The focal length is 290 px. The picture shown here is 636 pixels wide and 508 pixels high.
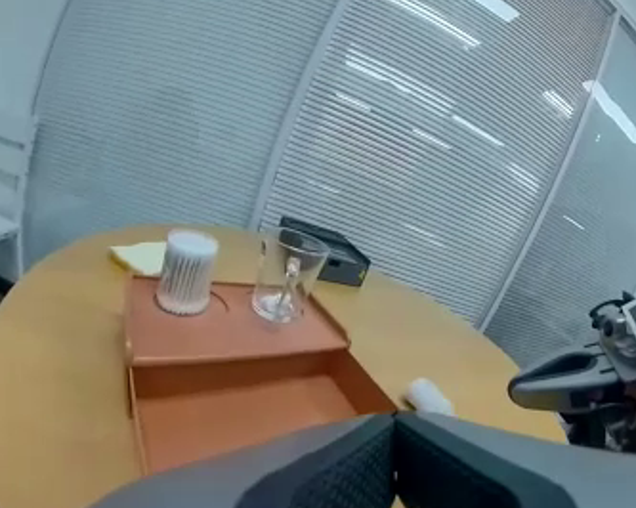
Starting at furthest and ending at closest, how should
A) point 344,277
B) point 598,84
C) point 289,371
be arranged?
point 598,84 → point 344,277 → point 289,371

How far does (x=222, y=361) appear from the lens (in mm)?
265

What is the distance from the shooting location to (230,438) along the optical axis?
244 millimetres

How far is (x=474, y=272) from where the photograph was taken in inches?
43.24

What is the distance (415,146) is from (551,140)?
0.626m

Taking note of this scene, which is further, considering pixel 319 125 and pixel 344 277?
pixel 319 125

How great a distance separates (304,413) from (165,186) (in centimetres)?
99.0

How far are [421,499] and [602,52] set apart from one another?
5.767ft

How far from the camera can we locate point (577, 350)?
21.0 cm

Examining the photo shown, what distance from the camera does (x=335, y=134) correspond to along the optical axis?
96.4 centimetres

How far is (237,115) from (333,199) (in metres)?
0.440

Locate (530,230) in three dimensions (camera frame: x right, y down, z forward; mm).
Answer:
(912, -114, 1034)

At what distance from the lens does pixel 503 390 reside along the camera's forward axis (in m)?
0.453

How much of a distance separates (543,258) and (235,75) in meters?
1.473

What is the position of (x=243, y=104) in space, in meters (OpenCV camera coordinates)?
(-0.266, -0.505, 0.939)

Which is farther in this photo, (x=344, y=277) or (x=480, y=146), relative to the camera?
(x=480, y=146)

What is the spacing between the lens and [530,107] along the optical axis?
88.8 cm

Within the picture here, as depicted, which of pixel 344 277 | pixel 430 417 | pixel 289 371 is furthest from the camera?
pixel 344 277

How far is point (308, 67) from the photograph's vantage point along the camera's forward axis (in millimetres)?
894

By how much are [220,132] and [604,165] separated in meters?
1.675

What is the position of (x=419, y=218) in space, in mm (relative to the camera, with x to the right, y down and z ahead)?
(379, -138, 1040)

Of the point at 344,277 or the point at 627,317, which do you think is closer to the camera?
the point at 627,317

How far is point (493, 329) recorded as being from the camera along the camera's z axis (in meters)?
1.188
